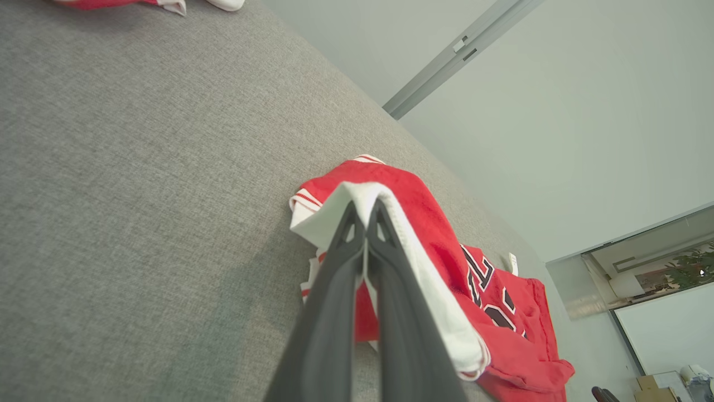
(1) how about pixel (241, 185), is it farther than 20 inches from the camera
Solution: No
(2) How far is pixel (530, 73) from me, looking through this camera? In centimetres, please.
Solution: About 65.7 centimetres.
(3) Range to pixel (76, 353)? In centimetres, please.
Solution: That's 9.8 centimetres.
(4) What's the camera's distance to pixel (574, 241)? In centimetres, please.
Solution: That's 108.1 centimetres.
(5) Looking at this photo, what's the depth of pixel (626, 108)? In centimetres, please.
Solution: About 68.6 centimetres from the camera.
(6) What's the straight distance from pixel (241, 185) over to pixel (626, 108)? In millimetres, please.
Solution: It's about 961 millimetres.
